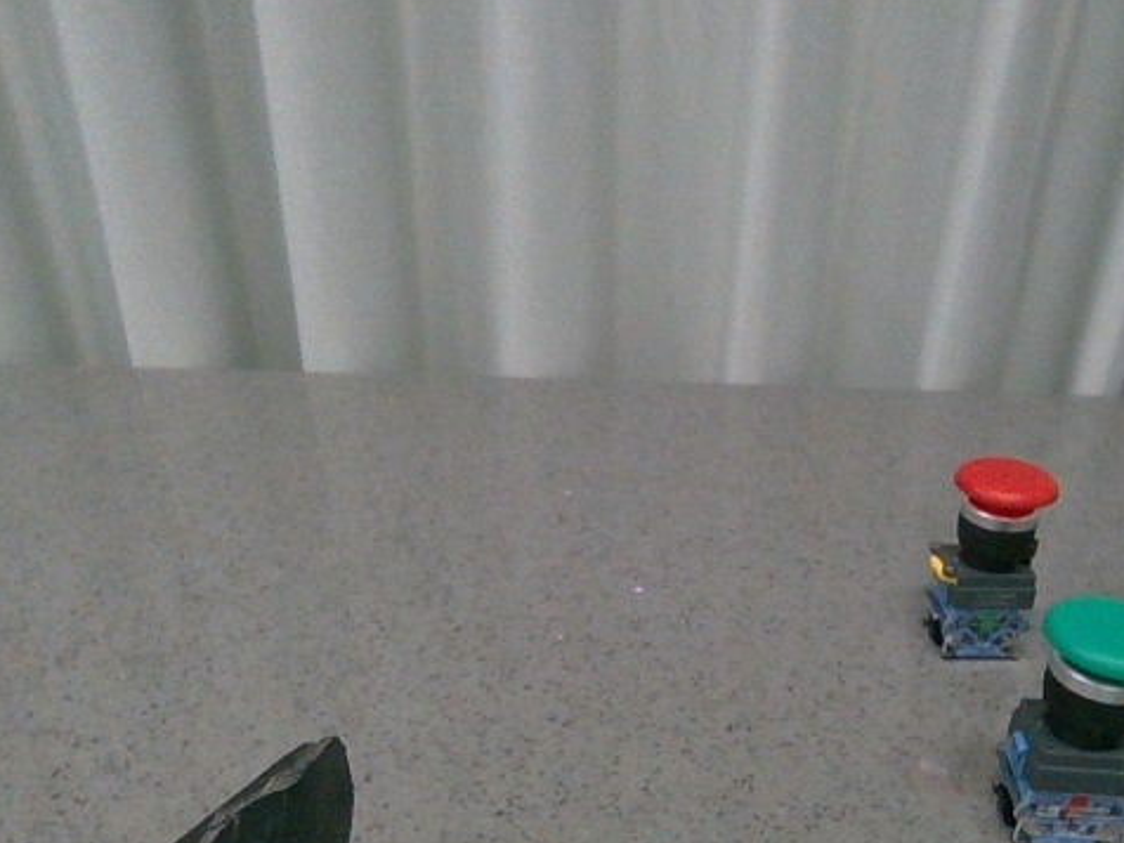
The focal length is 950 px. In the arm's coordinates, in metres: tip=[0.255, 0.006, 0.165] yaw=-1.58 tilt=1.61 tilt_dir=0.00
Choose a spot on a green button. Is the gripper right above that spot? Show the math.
Green button: pixel (1106, 636)
Going straight down, the gripper lands: below the image
Gap right in the image ≈ 0.124 m
Gap up in the image ≈ 0.141 m
Image right, in the arm's axes = (cos(yaw), sin(yaw)) = (cos(-1.58), sin(-1.58)) = (-0.009, -1.000)
Image up, in the arm's axes = (-sin(yaw), cos(yaw)) = (1.000, -0.009)
Move = gap right × image right + gap up × image up = 0.124 × (-0.009, -1.000) + 0.141 × (1.000, -0.009) = (0.140, -0.125) m
Goal = tip + move = (0.255, 0.006) + (0.140, -0.125) = (0.395, -0.119) m
Length of the move = √(0.140² + (-0.125)²) = 0.188 m
Lined up (within 0.02 m)? 0.188 ≥ 0.02, so no
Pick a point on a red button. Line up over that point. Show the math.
Red button: pixel (1002, 487)
Going straight down, the gripper lands: below the image
Gap right in the image ≈ 0.128 m
Gap up in the image ≈ 0.240 m
Image right, in the arm's axes = (cos(yaw), sin(yaw)) = (cos(-1.58), sin(-1.58)) = (-0.009, -1.000)
Image up, in the arm's axes = (-sin(yaw), cos(yaw)) = (1.000, -0.009)
Move = gap right × image right + gap up × image up = 0.128 × (-0.009, -1.000) + 0.240 × (1.000, -0.009) = (0.239, -0.130) m
Goal = tip + move = (0.255, 0.006) + (0.239, -0.130) = (0.494, -0.124) m
Length of the move = √(0.239² + (-0.130)²) = 0.272 m
Lined up to begin with (within 0.02 m)? 0.272 ≥ 0.02, so no
